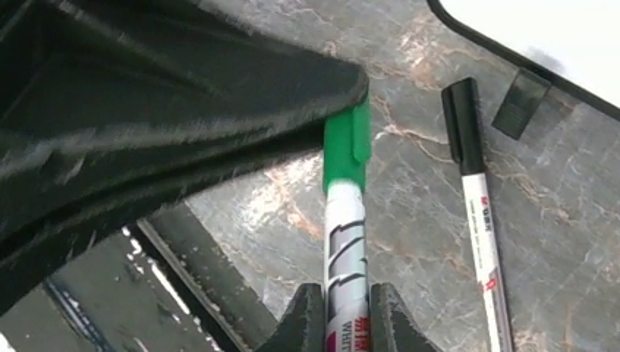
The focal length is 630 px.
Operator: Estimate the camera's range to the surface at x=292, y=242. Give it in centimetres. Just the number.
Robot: 31.5
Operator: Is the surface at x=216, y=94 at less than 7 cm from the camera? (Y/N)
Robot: N
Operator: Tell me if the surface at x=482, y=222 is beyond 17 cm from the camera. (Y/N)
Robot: Y
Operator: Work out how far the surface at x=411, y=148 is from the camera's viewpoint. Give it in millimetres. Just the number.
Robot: 289
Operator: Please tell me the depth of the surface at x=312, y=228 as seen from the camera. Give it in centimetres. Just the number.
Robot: 31.0
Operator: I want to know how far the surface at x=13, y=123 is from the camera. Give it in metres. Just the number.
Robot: 0.145
